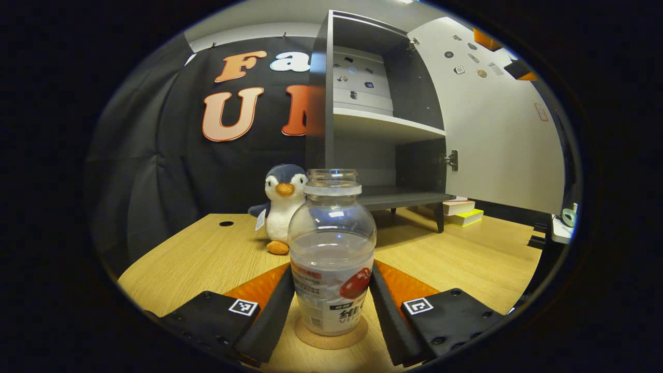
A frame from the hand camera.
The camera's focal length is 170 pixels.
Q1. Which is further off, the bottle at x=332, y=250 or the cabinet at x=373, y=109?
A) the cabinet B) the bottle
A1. A)

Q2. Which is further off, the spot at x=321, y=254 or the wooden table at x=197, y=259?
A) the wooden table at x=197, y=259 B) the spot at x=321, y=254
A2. A)

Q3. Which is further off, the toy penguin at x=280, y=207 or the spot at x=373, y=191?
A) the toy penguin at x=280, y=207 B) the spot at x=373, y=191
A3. B)

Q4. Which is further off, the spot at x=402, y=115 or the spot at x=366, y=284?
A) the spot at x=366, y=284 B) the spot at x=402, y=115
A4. B)

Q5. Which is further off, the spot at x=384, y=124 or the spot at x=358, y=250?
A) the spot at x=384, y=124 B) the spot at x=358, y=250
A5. A)

